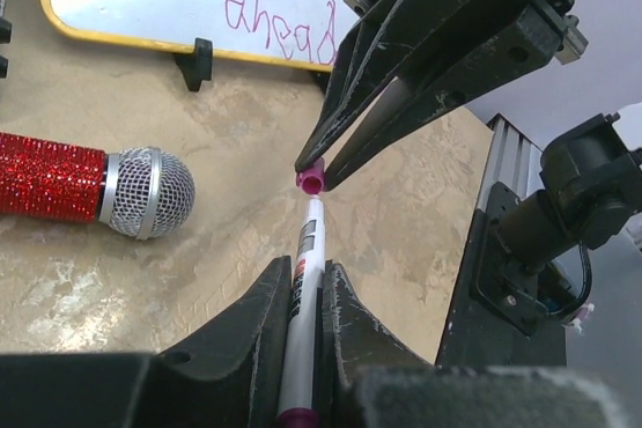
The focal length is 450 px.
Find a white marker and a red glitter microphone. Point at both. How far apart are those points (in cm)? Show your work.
White marker: pixel (297, 421), depth: about 9.0 cm
Red glitter microphone: pixel (133, 190), depth: about 22.5 cm
Offset across the image: about 10.6 cm
Depth offset = 22.5 - 9.0 = 13.5 cm
Straight-line distance = sqrt(offset across the image^2 + depth offset^2) = sqrt(10.6^2 + 13.5^2) = 17.2 cm
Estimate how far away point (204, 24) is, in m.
0.36
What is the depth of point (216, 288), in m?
0.27
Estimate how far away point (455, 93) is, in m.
0.20
